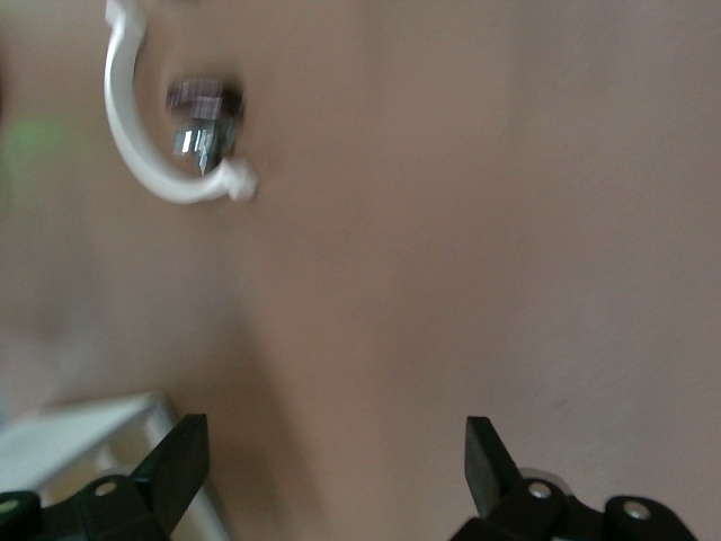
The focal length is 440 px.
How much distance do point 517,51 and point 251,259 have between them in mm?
279

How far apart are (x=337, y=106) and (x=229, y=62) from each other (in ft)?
0.351

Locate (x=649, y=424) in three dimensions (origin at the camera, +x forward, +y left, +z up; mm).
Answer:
(305, -201, -105)

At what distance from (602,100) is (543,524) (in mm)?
252

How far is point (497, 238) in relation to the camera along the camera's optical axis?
12.25 inches

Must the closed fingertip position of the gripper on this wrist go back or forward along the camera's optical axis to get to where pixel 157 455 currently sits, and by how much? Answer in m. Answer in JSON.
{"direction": "back", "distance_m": 0.044}

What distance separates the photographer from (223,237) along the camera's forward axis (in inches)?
16.61

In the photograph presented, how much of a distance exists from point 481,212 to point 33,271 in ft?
1.990

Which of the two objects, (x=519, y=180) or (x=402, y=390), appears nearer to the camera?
(x=519, y=180)

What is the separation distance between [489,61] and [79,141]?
0.433 metres

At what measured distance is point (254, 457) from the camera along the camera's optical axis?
0.510m

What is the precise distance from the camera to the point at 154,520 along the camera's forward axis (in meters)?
0.086

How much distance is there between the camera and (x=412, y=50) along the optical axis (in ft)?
0.970

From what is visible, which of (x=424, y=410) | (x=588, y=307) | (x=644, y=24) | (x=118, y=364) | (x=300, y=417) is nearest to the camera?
(x=644, y=24)

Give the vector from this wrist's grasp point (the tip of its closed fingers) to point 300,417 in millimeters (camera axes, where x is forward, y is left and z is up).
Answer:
(290, 56, -86)

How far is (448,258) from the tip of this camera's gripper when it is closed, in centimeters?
19.8

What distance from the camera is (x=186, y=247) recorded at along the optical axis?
449mm

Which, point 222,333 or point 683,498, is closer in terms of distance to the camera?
point 683,498

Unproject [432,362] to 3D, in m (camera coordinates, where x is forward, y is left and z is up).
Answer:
(0.366, -0.057, -0.073)

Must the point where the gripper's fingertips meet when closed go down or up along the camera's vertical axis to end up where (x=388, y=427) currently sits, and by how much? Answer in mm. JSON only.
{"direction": "down", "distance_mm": 80}

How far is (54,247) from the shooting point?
55.1 centimetres

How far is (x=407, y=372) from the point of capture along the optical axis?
1.248 ft

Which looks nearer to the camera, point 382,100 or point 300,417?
point 382,100

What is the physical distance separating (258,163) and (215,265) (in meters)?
0.120

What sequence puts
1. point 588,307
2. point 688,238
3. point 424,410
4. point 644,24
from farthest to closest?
point 424,410, point 588,307, point 688,238, point 644,24

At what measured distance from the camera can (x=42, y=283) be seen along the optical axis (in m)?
0.592

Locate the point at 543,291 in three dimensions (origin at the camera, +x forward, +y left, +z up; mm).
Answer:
(309, -127, -11)
